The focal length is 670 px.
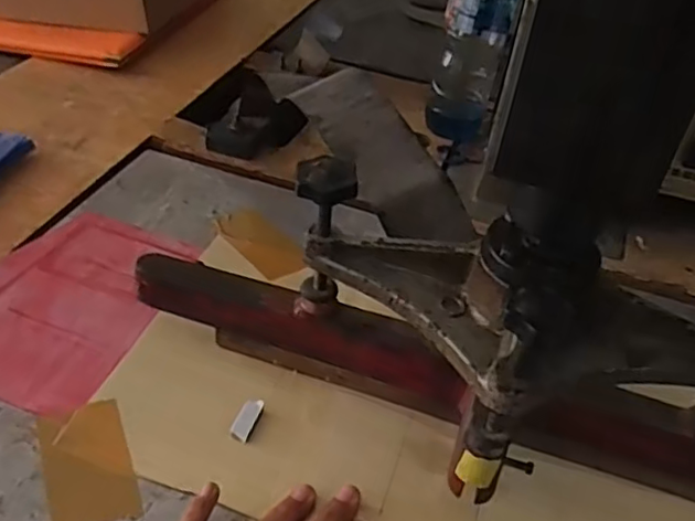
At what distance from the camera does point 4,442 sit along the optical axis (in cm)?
40.7

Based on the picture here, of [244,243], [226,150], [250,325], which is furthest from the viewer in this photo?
[226,150]

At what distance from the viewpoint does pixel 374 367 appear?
1.392ft

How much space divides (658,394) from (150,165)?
0.483 m

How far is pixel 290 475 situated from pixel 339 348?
0.269 ft

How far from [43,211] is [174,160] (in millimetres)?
133

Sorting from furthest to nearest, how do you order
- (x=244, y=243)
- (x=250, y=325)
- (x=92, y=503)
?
(x=244, y=243) > (x=250, y=325) > (x=92, y=503)

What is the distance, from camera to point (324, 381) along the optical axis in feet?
1.518

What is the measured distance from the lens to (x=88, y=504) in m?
0.401

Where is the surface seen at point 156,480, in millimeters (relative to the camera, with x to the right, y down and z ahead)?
(-112, 129, 394)

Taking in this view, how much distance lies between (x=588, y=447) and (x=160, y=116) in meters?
0.542

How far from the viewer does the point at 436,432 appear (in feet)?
1.456

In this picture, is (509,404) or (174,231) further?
(174,231)

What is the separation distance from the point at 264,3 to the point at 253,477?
0.848 m

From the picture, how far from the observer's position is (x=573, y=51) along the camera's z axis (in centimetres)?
26.2

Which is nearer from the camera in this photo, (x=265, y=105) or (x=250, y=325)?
(x=250, y=325)

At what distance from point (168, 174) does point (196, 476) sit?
0.328 m

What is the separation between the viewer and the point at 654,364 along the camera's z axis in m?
0.349

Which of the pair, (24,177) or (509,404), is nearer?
(509,404)

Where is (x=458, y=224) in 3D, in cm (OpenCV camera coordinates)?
(7.2, -2.3, 43.6)

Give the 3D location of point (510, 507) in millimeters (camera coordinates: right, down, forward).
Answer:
(98, 148, 404)

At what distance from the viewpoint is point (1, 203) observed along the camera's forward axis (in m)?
0.572

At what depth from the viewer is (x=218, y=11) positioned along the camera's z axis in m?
1.003
